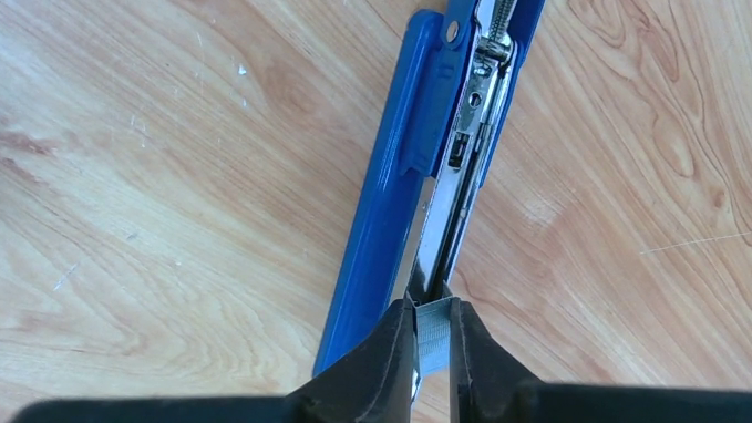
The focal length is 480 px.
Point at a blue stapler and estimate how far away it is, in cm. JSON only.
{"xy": [463, 51], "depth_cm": 13.2}
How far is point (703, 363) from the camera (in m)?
0.315
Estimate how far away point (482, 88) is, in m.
0.141
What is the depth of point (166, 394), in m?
0.166
